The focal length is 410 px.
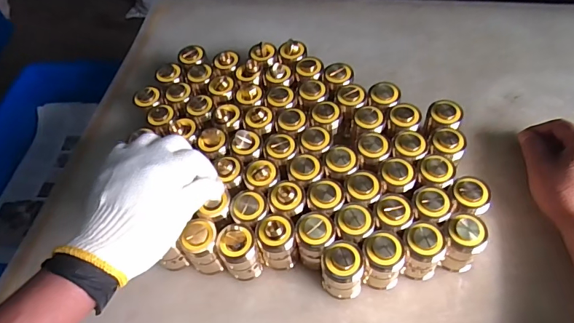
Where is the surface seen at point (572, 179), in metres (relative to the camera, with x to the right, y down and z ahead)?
(0.275, 0.017, 0.395)

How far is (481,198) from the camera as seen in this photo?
40.0 cm

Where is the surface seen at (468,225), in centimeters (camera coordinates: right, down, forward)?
(16.8, 5.9, 38.0)

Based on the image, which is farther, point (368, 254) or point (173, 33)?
point (173, 33)

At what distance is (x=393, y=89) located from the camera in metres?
0.48

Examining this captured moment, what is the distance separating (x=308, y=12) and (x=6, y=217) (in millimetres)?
738

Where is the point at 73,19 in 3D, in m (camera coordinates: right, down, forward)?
(-1.175, -0.783, 2.260)

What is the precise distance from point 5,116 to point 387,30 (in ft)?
2.67

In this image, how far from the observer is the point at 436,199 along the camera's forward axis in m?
0.40

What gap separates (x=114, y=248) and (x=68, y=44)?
2.37m

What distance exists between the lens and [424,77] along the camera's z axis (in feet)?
1.85

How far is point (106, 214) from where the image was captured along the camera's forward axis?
1.106 ft

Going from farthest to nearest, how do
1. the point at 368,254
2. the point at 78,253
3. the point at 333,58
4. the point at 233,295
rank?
the point at 333,58, the point at 233,295, the point at 368,254, the point at 78,253

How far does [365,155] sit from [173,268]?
0.24 m

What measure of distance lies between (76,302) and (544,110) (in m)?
0.55

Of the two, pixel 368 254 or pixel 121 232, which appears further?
pixel 368 254

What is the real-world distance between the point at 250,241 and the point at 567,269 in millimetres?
309

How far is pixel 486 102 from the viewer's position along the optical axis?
53.3cm

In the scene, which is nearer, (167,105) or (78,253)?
(78,253)

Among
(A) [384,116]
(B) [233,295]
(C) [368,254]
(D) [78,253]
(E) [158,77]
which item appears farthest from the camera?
(E) [158,77]

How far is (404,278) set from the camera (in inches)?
16.71

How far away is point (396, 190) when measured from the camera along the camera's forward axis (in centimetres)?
42.7

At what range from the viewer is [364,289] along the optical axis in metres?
0.42
